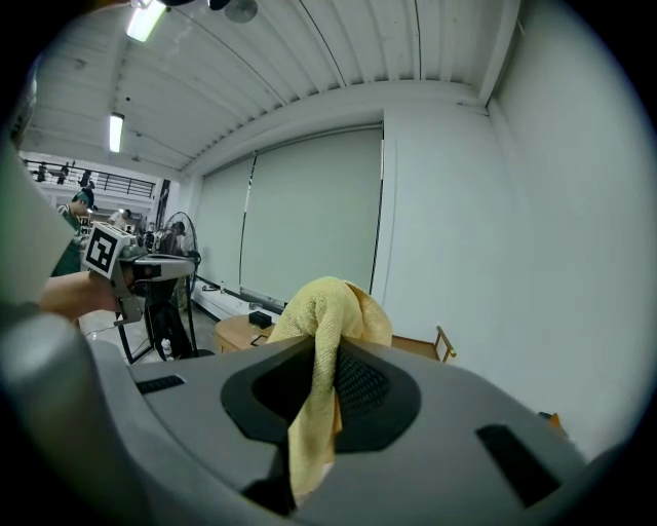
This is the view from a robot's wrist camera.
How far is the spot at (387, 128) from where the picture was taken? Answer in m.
Its depth is about 1.069 metres.
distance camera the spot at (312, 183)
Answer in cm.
Approximately 156.0 centimetres.
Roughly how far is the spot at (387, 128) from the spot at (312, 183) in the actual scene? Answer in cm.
Estimated: 90.5 centimetres.
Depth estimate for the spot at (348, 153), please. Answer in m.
That's 1.407 metres.
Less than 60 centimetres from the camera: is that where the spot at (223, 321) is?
No.
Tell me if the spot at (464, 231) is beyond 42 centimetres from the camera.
Yes.
